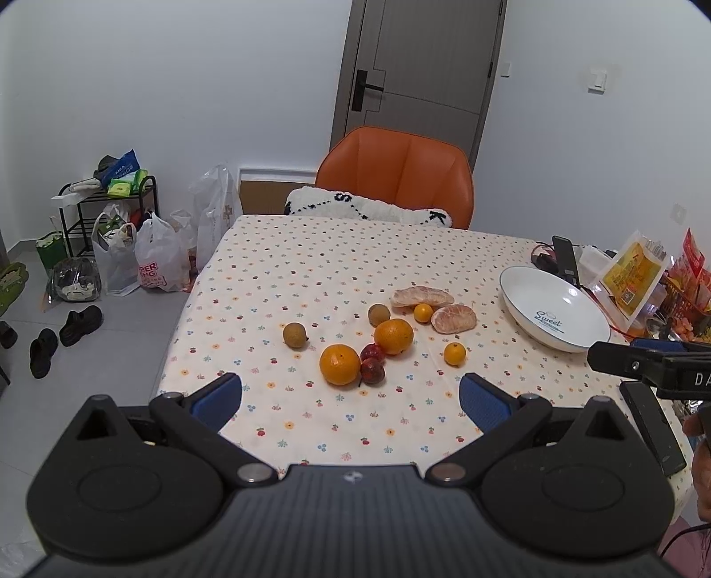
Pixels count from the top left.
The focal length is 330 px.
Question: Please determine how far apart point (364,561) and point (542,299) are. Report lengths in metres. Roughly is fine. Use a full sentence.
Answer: Measured in 3D, the distance from point (364,561) to point (542,299) is 0.57 m.

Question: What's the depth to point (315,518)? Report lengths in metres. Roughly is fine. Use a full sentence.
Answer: The camera's distance to point (315,518) comes out to 0.05 m.

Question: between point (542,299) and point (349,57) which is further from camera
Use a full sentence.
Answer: Comparing point (349,57) and point (542,299), the more distant object is point (349,57).

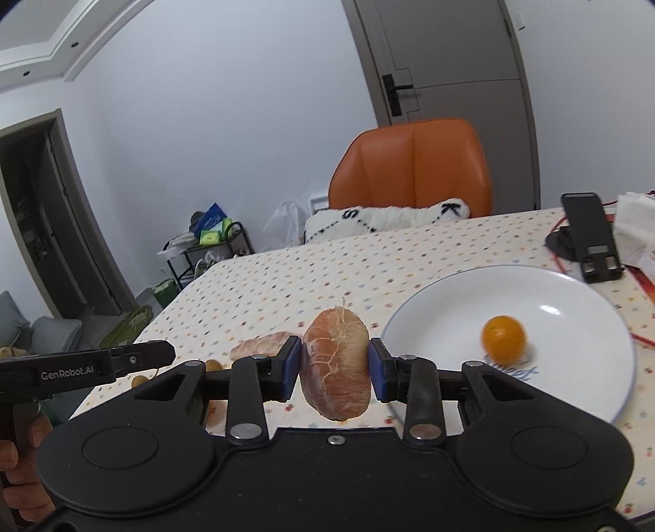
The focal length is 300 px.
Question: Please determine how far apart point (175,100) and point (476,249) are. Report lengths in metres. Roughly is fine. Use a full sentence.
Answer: Measured in 3D, the distance from point (175,100) to point (476,249) is 2.09 m.

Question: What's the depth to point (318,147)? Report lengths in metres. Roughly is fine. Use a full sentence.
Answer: The camera's distance to point (318,147) comes out to 1.65 m.

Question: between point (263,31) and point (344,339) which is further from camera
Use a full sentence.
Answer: Comparing point (344,339) and point (263,31), the more distant object is point (263,31).

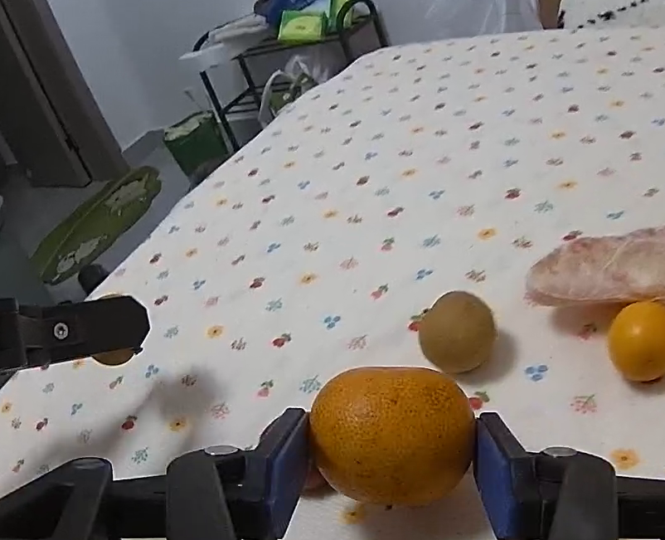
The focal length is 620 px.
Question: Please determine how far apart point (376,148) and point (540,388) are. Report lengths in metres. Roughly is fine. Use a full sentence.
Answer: Measured in 3D, the distance from point (376,148) to point (540,388) is 0.21 m.

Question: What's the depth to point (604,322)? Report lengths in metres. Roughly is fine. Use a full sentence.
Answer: The camera's distance to point (604,322) comes out to 0.20 m.

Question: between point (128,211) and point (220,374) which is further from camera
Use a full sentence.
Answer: Comparing point (220,374) and point (128,211), the more distant object is point (128,211).

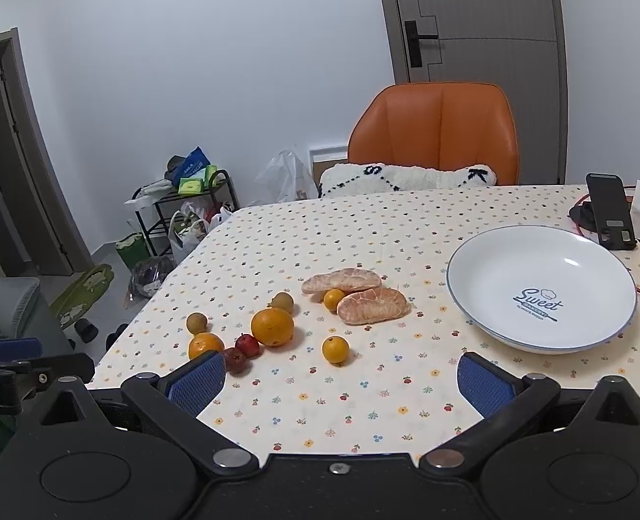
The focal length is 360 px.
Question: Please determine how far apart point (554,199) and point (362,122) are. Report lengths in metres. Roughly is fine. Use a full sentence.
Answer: Measured in 3D, the distance from point (554,199) to point (362,122) is 0.59 m.

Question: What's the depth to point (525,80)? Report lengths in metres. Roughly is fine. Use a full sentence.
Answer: The camera's distance to point (525,80) comes out to 1.42 m.

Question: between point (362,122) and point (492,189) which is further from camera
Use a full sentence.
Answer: Comparing point (492,189) and point (362,122), the more distant object is point (362,122).

